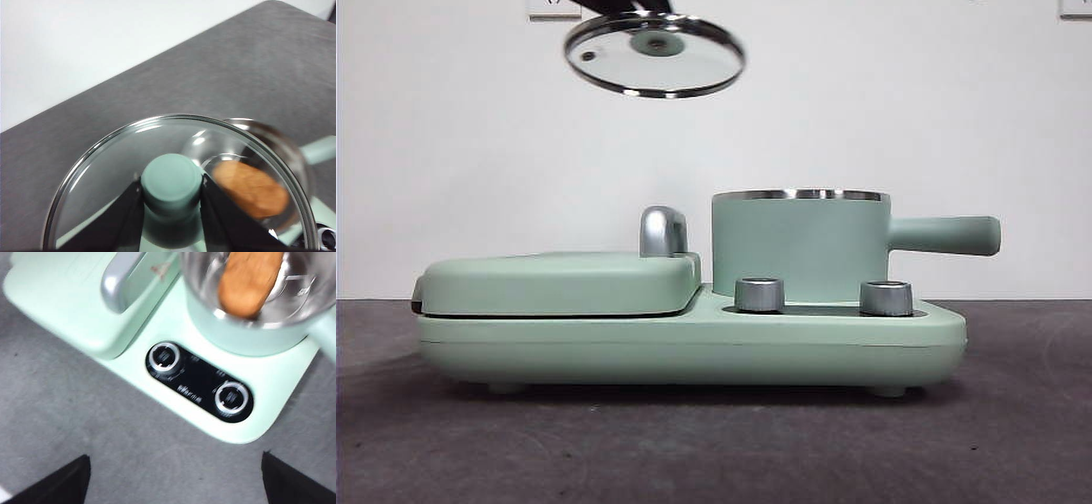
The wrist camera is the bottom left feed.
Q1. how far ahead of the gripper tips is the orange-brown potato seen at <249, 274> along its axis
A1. About 16.9 cm.

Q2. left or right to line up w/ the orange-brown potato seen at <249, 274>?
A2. Right.

